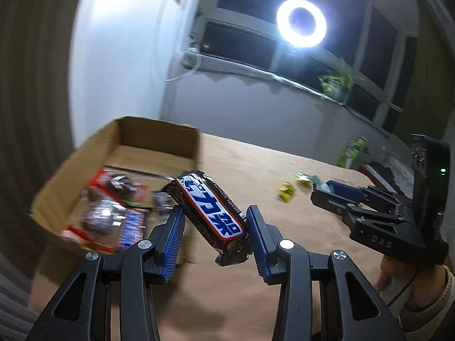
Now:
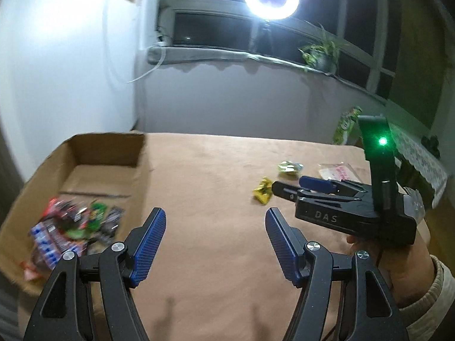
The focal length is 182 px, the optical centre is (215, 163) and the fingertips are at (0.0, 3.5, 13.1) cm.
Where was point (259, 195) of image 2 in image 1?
[283, 194]
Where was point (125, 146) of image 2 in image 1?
[177, 136]
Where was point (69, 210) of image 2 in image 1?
[124, 181]
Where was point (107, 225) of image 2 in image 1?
[161, 202]
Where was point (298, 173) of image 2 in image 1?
[310, 183]
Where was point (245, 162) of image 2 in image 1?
[270, 168]
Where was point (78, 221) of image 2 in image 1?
[133, 192]
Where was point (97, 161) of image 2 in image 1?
[143, 144]
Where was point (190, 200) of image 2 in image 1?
[225, 190]
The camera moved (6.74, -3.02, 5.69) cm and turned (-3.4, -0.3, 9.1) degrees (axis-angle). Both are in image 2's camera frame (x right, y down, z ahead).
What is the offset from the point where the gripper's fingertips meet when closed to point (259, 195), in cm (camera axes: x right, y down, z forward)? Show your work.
Same point in image 1: (283, 194)
Lens distortion: too large to triangulate
Estimated depth ≈ 26.9 cm
Right of the camera ≈ 6.7 cm
Down from the camera ≈ 4.9 cm
From the fingertips = (right, down, depth) - fingertips = (6.7, 4.9, 26.9) - (0.0, 3.5, 13.1) = (6.7, 1.4, 13.8) cm
Between the fingers? no
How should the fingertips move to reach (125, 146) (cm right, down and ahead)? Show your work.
Same point in image 1: (177, 136)
Lens distortion: too large to triangulate
Estimated depth ≈ 27.5 cm
Right of the camera ≈ -14.8 cm
Down from the camera ≈ -2.8 cm
From the fingertips = (right, down, depth) - fingertips = (-14.8, -2.8, 27.5) - (0.0, 3.5, 13.1) = (-14.8, -6.3, 14.4) cm
Between the fingers? no
